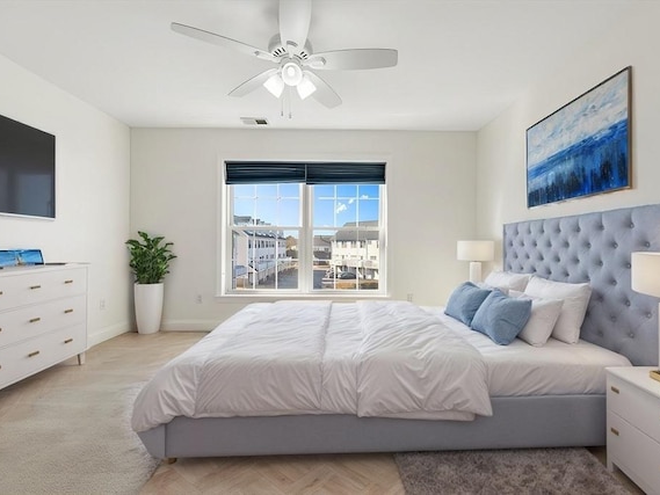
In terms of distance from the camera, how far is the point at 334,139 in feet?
14.0

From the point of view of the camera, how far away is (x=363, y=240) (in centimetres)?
450

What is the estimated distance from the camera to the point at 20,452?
6.39 ft

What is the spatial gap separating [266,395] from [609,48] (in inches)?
115

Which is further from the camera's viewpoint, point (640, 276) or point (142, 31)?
point (142, 31)

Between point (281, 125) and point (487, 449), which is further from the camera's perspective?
point (281, 125)

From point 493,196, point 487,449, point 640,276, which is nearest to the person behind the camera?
point 640,276

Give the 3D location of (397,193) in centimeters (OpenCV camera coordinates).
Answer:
(85, -69, 427)

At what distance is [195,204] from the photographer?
171 inches

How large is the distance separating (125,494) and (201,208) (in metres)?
3.25

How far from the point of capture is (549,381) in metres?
1.76

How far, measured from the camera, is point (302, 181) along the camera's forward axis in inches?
172

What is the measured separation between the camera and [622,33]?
79.0 inches

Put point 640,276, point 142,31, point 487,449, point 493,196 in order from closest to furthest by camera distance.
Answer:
point 640,276
point 487,449
point 142,31
point 493,196

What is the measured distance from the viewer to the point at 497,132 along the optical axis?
3672 millimetres

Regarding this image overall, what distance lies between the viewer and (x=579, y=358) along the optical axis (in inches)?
71.6

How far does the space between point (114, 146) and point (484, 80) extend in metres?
4.01

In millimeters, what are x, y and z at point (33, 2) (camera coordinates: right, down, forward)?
(-1765, -1459, 2104)

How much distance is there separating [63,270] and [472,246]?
3800 mm

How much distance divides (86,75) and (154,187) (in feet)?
4.99

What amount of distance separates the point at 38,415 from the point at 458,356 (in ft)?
8.91

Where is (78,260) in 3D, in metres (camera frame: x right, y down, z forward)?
(-2.54, 0.13, 3.56)
